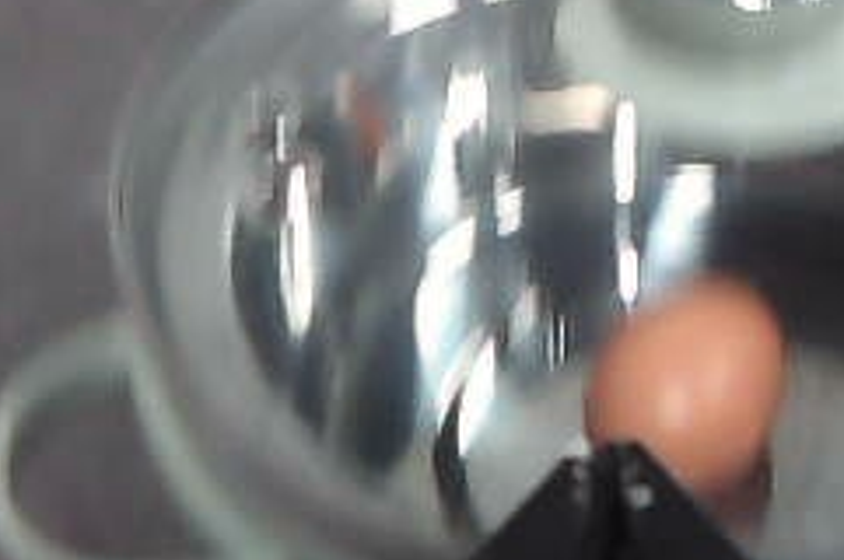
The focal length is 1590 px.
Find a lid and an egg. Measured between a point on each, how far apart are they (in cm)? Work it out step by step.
Lid: at (523, 96), depth ≈ 38.0 cm
Egg: at (688, 383), depth ≈ 35.3 cm
Difference in the image plane ≈ 7.6 cm
Depth difference = 38.0 - 35.3 = 2.7 cm
Distance = sqrt(difference in the image plane^2 + depth difference^2) = sqrt(7.6^2 + 2.7^2) = 8.1 cm
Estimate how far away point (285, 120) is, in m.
0.34
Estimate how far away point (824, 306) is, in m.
0.41
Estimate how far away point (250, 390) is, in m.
0.29
